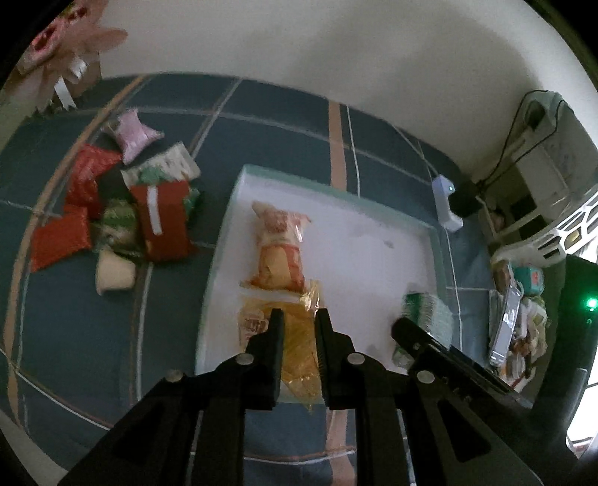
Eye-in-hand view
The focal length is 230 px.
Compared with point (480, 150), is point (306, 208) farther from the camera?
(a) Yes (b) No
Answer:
b
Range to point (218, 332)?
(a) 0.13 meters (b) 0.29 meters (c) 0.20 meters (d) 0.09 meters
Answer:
c
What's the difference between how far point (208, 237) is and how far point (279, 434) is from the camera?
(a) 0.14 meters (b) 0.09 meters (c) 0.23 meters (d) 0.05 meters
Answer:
d
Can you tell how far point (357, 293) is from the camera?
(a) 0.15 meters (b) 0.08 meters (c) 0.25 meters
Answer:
c
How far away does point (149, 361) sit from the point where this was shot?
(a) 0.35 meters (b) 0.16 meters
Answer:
b
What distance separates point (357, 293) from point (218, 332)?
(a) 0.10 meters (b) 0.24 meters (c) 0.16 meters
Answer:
c
